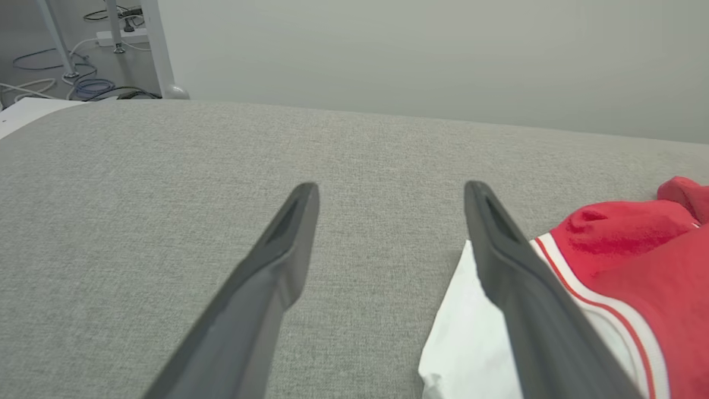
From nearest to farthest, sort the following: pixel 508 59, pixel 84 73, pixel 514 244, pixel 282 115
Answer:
pixel 514 244
pixel 282 115
pixel 508 59
pixel 84 73

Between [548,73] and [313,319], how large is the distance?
582 millimetres

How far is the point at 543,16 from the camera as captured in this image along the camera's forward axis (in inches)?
20.79

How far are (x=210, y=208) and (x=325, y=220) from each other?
8.3 cm

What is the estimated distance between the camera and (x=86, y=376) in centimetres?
18.5

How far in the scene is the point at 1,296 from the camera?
0.21 metres

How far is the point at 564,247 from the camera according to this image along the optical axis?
241 mm

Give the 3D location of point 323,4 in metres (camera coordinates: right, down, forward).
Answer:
(-0.048, -0.303, 0.554)

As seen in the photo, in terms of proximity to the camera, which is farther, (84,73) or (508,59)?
(84,73)

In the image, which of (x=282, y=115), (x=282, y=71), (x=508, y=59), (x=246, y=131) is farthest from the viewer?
(x=282, y=71)

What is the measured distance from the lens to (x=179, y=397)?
0.06 meters

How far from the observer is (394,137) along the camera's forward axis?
1.209 feet

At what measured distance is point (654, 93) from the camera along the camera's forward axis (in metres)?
0.59

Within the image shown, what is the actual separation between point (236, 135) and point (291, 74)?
0.33 m

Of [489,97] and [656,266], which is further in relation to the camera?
[489,97]

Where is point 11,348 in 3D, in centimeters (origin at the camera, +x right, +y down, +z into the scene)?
(-17.3, 7.5, 19.3)

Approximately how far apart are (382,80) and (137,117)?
0.39 m

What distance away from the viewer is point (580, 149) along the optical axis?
38.6 cm

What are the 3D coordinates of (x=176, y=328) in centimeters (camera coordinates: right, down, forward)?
(-9.3, 6.8, 20.4)

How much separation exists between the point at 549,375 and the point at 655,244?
0.24 metres

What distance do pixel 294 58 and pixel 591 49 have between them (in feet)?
1.60

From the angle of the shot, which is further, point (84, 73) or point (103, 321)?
point (84, 73)

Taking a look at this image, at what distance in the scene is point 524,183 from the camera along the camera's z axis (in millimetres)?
318
